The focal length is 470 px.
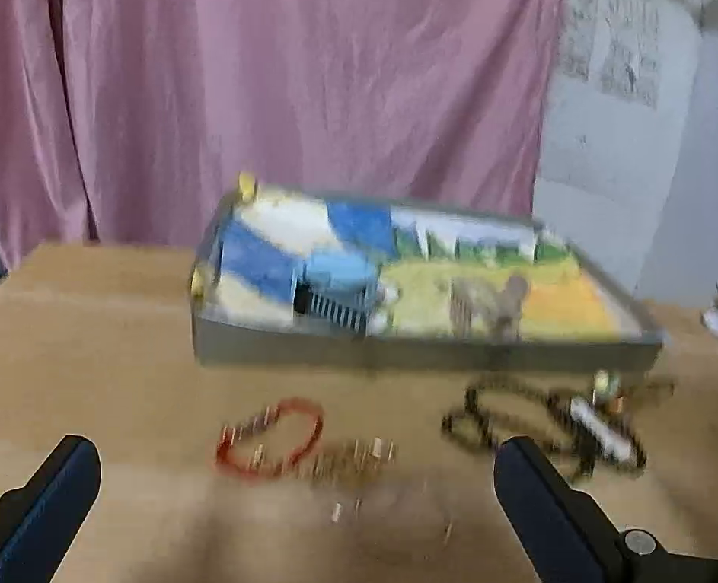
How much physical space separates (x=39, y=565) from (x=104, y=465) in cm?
13.9

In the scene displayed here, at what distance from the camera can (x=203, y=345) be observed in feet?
0.832

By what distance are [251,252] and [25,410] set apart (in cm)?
22.8

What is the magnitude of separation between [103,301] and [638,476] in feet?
1.239

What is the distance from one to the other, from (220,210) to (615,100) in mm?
995

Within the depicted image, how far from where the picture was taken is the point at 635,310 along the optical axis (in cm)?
36.1

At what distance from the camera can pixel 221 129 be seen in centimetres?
83.5

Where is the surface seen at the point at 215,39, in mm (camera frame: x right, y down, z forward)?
(-253, -475, 754)

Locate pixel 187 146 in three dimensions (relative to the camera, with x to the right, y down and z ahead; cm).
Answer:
(-33.0, -29.0, 84.6)

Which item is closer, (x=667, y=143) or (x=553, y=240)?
(x=553, y=240)

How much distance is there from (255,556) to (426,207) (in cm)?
41.0

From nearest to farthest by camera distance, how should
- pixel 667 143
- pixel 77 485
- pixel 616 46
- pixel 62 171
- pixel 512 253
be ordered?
pixel 77 485 → pixel 512 253 → pixel 62 171 → pixel 616 46 → pixel 667 143

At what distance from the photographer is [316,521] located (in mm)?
183

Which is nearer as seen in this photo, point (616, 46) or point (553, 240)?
point (553, 240)

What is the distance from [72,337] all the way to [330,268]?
0.578 feet

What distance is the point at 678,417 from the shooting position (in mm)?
288

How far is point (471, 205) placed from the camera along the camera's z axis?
0.955 meters

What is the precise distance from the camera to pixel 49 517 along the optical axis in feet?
0.220

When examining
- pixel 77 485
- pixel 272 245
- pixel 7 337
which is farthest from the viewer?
pixel 272 245

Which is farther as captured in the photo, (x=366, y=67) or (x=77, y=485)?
(x=366, y=67)

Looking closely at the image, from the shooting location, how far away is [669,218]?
1057 millimetres

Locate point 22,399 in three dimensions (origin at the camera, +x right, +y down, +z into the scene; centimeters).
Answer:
(-18.1, 5.9, 20.1)

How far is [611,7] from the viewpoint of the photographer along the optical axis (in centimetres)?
82.1
